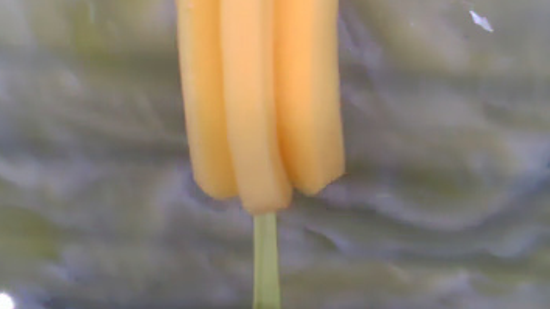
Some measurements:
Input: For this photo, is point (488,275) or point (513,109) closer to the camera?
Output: Point (513,109) is in front.
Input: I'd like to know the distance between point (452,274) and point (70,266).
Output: Roughly 0.156 metres in a straight line.
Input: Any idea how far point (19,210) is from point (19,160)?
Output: Around 0.024 metres.
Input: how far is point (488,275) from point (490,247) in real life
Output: Just about 0.014 metres.
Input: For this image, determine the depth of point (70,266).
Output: It's roughly 0.292 metres from the lens.
